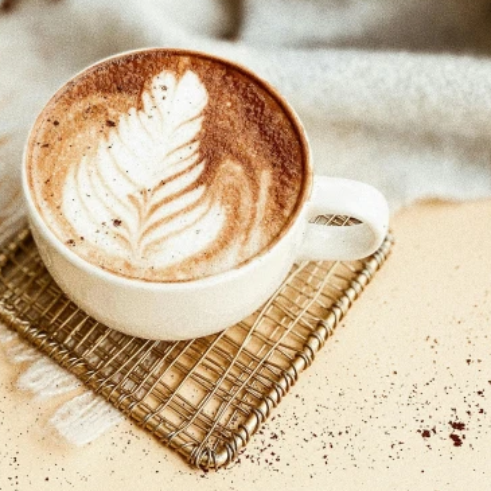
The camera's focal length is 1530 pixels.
**How far does the camera sit from the white cup with brown foam at (182, 194)? [m]**
0.513m

**depth of the surface at (109, 125)
[m]**
0.532m

**the depth at the gold woven coaster at (187, 370)? [m]**
0.537m

**How much distance separates the camera from the cup handle at (347, 207)? [m]**
0.504m

**What is the true 3D distance from the cup handle at (347, 207) to the white cup with brown foam at (182, 194)? [m]**
0.055m

**Find the distance between the cup rim at (197, 280) and the camera. [m]**
0.489m

**Along the viewing direction, how far away is the white ceramic cup at (228, 284)? [m]**
0.488m

